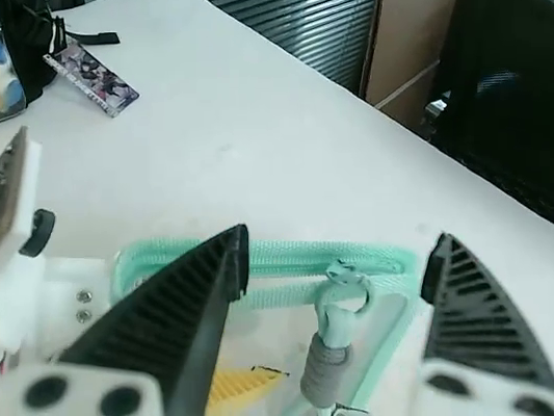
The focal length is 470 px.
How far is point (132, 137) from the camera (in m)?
0.53
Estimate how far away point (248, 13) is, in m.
1.01
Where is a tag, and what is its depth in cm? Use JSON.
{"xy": [74, 62], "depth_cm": 53.9}
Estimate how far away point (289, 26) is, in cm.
111.4
